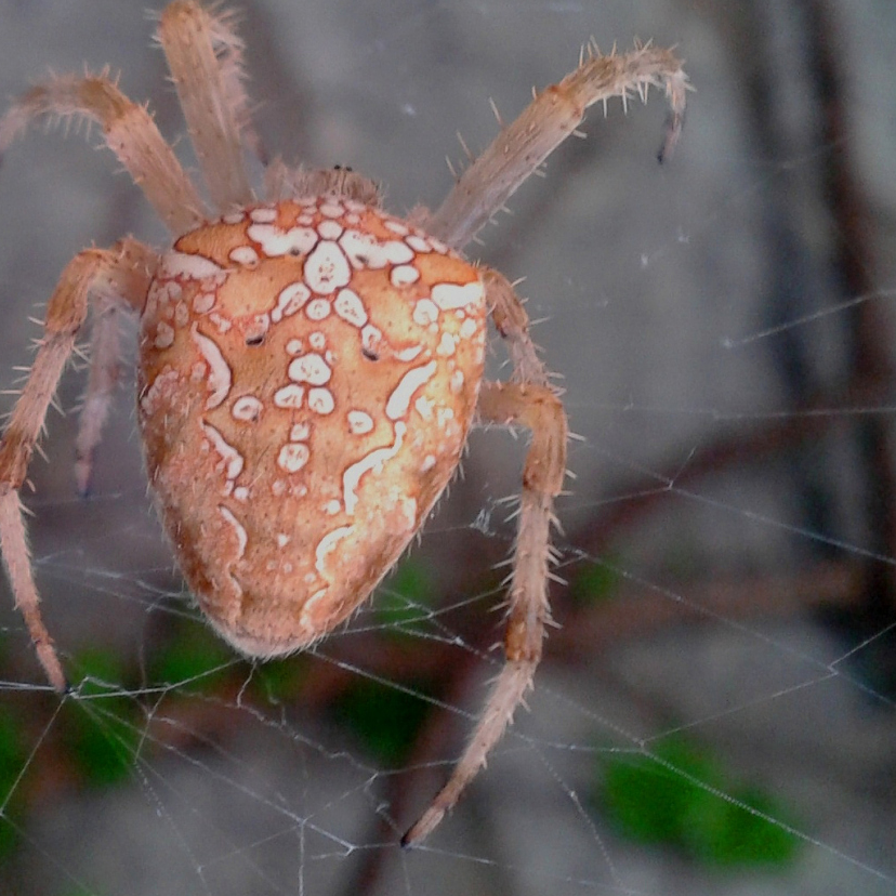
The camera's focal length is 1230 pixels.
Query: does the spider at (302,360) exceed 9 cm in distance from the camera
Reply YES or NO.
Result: NO.
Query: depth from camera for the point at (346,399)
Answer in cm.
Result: About 3.9 cm.
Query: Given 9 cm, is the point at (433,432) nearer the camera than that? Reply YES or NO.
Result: YES.
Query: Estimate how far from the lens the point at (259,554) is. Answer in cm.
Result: About 3.9 cm.
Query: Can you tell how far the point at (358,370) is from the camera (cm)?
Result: About 3.9 cm.
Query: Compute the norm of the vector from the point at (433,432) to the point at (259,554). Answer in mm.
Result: About 7 mm.
